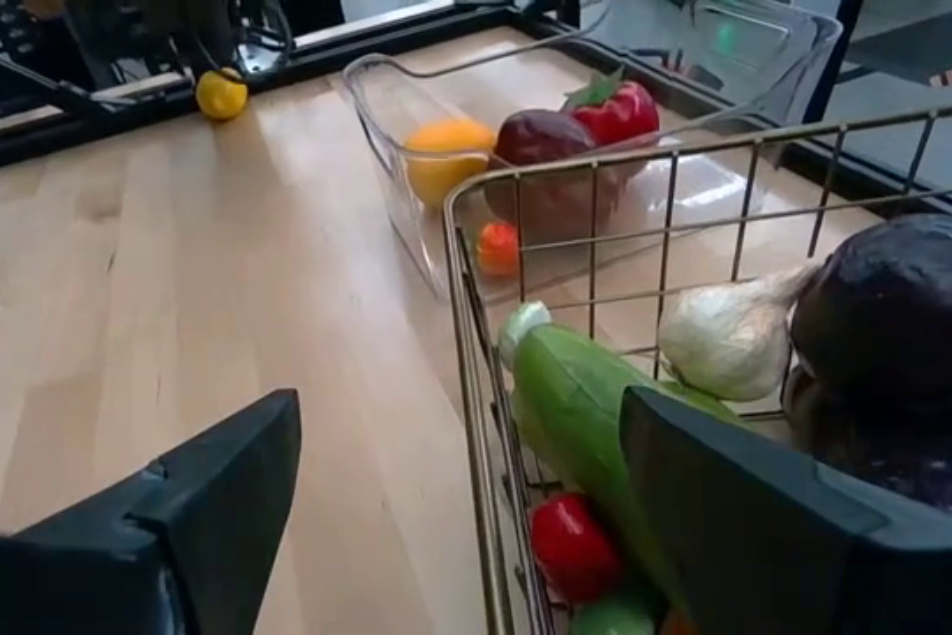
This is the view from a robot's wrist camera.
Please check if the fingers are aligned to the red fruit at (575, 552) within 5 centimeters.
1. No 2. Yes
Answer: 1
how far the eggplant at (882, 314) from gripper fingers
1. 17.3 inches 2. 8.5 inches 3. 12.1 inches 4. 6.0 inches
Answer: 4
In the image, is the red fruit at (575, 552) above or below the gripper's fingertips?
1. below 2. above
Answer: 1
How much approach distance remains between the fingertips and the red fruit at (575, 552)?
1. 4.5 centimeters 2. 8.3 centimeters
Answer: 1
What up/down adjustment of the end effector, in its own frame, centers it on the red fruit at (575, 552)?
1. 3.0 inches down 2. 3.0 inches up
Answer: 1
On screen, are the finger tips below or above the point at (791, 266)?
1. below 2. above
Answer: 1
